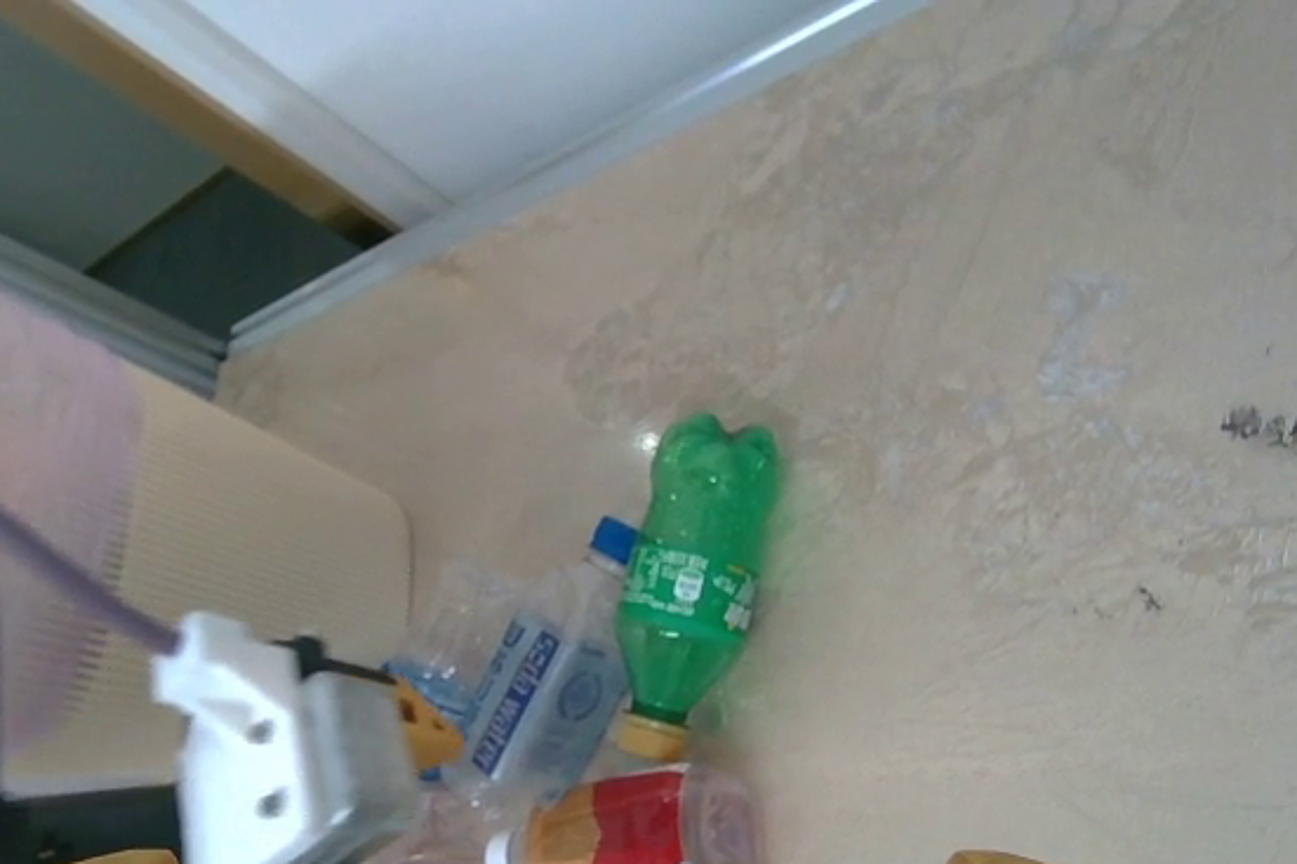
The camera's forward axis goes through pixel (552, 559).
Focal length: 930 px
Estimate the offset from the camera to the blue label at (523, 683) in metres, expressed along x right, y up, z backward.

(-0.014, -0.061, -0.455)

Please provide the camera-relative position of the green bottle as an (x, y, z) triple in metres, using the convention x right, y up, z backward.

(0.063, -0.002, -0.411)

